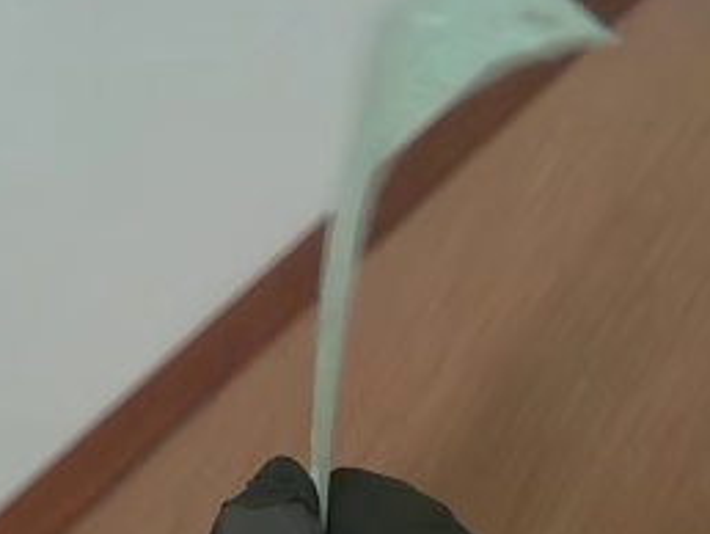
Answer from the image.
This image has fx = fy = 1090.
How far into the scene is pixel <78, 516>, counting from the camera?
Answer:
approx. 23.0 centimetres
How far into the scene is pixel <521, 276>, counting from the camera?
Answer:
approx. 25.8 centimetres
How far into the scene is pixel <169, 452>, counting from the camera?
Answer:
approx. 24.0 centimetres
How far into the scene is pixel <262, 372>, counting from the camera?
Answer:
approx. 25.3 centimetres
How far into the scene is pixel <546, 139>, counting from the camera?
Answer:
approx. 29.5 centimetres
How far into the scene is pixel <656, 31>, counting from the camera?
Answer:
approx. 32.0 centimetres
